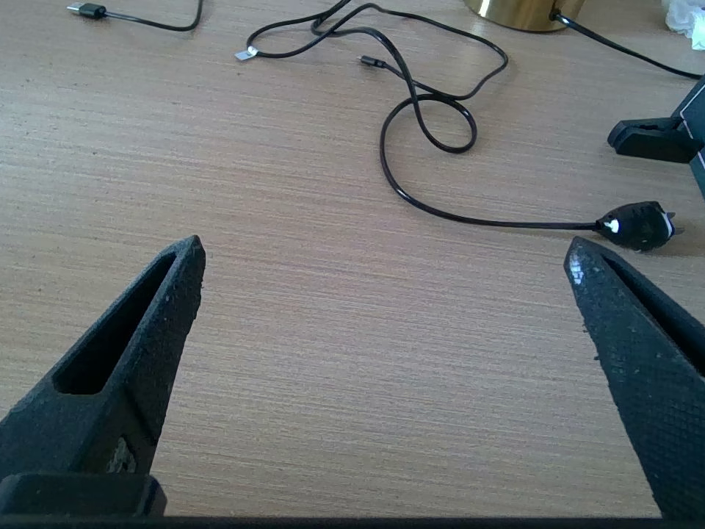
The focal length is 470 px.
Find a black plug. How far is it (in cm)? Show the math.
Position in the image: (635, 225)
Opposite edges: (597, 226), (673, 226)
Size in the image = 673 − 597 = 76 px
Real size ≈ 4.5 cm
Distance = focal length × real size ÷ size in the image = 470 × 4.5 ÷ 76 = 27.8 cm
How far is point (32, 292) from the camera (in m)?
0.258
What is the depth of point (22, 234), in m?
0.278
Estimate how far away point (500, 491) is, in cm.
22.0
